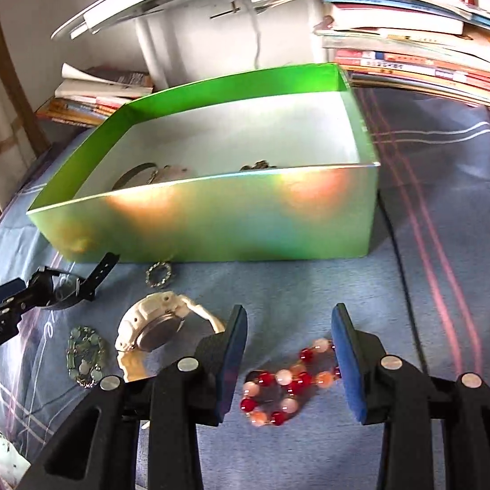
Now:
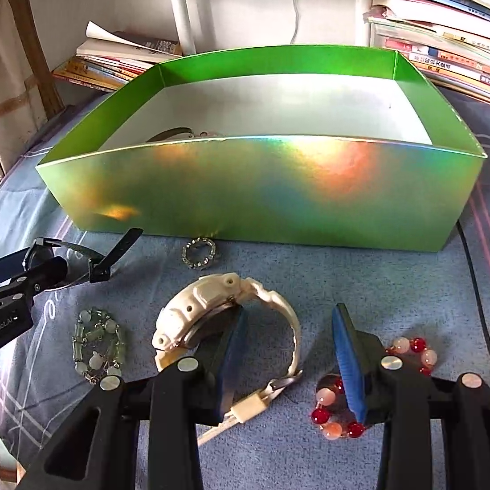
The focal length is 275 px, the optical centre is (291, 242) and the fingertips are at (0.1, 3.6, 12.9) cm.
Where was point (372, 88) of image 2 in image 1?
[318, 103]
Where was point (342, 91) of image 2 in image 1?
[290, 110]
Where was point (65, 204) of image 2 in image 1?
[54, 242]
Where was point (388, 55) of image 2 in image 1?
[330, 70]
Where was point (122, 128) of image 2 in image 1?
[99, 167]
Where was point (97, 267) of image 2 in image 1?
[82, 289]
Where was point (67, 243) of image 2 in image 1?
[59, 274]
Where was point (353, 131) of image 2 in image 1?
[297, 149]
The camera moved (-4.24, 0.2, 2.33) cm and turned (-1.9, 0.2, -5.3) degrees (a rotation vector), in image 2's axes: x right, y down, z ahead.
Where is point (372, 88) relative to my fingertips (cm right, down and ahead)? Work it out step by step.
Match in image 1: (318, 103)
Lens distortion: too large to triangulate
Estimated depth ≈ 25.4 cm
Right of the camera ≈ 8.8 cm
Down from the camera ≈ -16.7 cm
From the fingertips = (right, down, depth) - fingertips = (8.8, -16.7, 25.4) - (0.1, 3.6, 12.9) = (8.7, -20.3, 12.5) cm
Is that point where the fingertips would close? no
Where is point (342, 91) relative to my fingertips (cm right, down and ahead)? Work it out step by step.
Match in image 1: (290, 110)
Lens distortion: too large to triangulate
Estimated depth ≈ 26.2 cm
Right of the camera ≈ 5.6 cm
Down from the camera ≈ -16.4 cm
From the fingertips = (right, down, depth) - fingertips = (5.6, -16.4, 26.2) - (0.1, 3.6, 12.9) = (5.5, -20.0, 13.3) cm
Is that point where the fingertips would close? no
